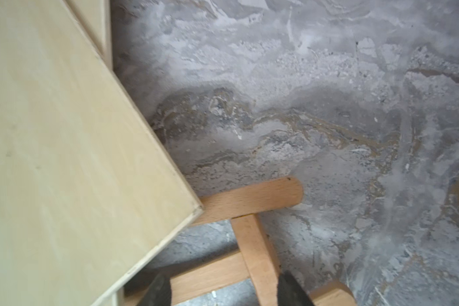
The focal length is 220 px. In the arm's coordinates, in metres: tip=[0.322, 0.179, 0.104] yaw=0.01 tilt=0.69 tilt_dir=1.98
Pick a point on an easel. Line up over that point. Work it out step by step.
Easel: at (258, 254)
Where the gripper would land: (252, 255)
Gap right in the image ~ 0.004 m
Gap up in the image ~ 0.001 m
Image right, in the arm's axes = (cos(yaw), sin(yaw)) = (cos(0.01), sin(0.01)) = (1.000, 0.010)
Image up, in the arm's axes = (-sin(yaw), cos(yaw)) = (-0.010, 1.000)
Move = gap right * image right + gap up * image up = 0.004 * (1.000, 0.010) + 0.001 * (-0.010, 1.000) = (0.004, 0.001) m
New position = tip + move = (0.322, 0.179) + (0.004, 0.001) = (0.326, 0.180) m
Distance to move = sqrt(0.004**2 + 0.001**2) = 0.004 m
Lined up before moving (within 0.02 m)? 0.004 < 0.02, so yes
